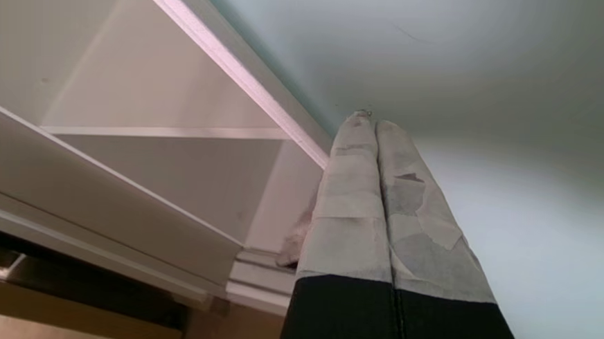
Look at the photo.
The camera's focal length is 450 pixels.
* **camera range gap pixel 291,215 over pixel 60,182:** 0.25 m
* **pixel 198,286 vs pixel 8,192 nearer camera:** pixel 8,192
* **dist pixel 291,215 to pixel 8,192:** 0.48 m
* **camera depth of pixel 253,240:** 0.94 m
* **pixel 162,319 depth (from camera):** 0.99 m
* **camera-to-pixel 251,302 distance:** 0.93 m
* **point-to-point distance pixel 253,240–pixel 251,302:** 0.13 m
